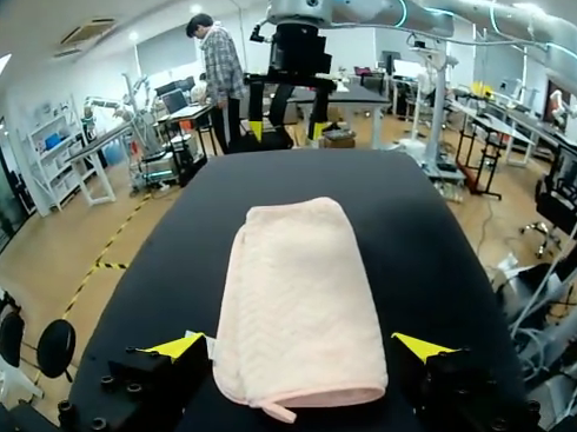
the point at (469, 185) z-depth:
1.85 meters.
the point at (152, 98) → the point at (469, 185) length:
3.59 meters.
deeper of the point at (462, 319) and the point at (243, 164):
The point at (243, 164).
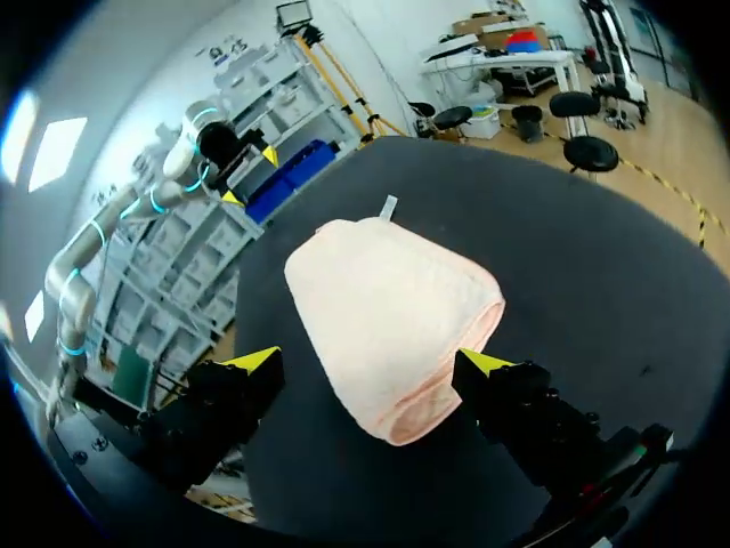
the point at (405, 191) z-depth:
0.45 meters.
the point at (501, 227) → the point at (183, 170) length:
0.69 meters.
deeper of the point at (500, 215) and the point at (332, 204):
The point at (332, 204).
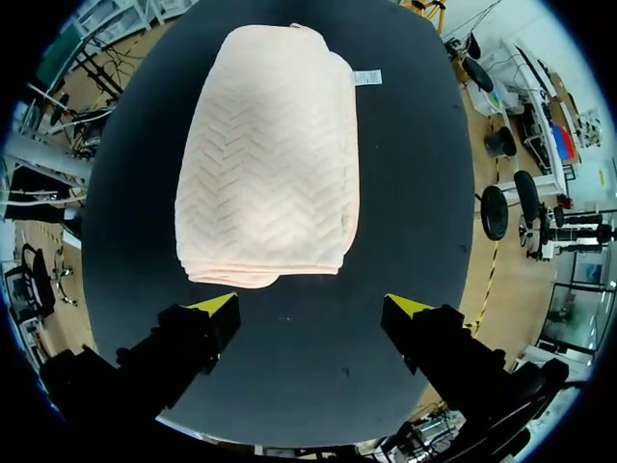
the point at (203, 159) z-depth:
0.19 meters.
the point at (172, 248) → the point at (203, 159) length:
0.12 meters.
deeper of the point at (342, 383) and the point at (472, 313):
The point at (472, 313).
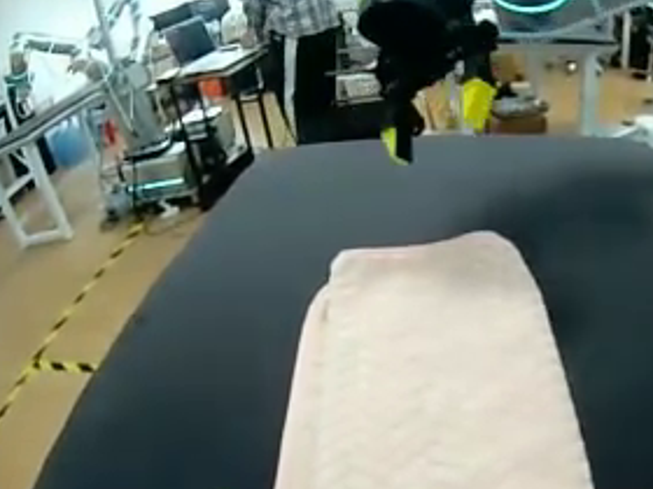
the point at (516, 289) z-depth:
0.38 meters.
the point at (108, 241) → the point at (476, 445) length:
2.53 meters.
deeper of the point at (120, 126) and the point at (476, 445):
The point at (120, 126).
